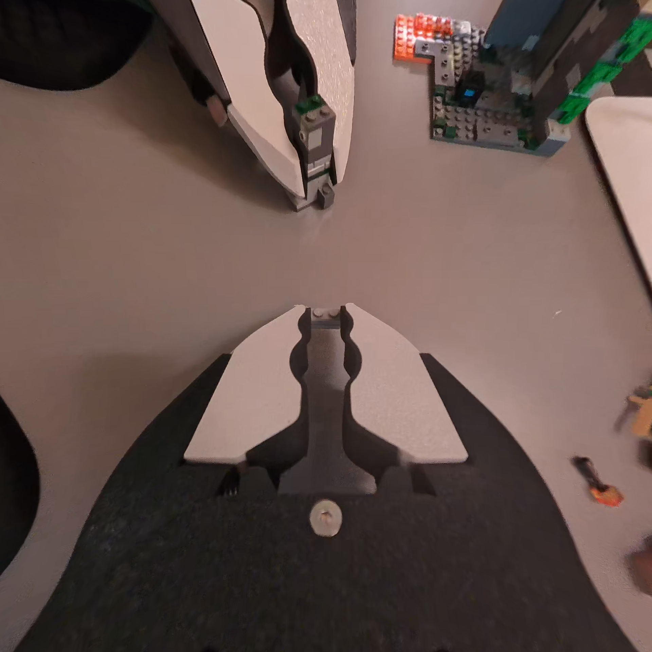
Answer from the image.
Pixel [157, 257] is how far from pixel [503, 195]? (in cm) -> approximately 24.4 centimeters
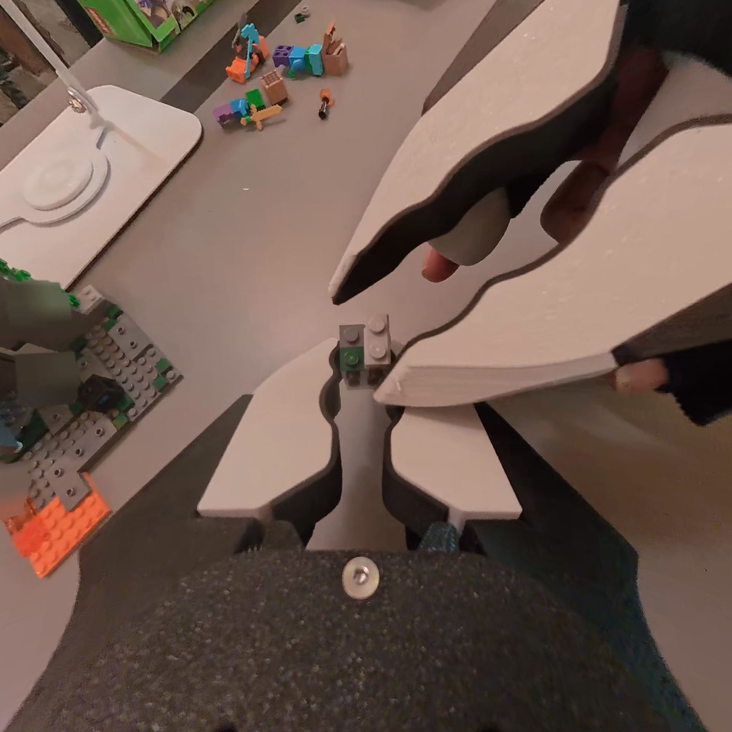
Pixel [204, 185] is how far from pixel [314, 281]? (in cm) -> approximately 13.9 centimeters
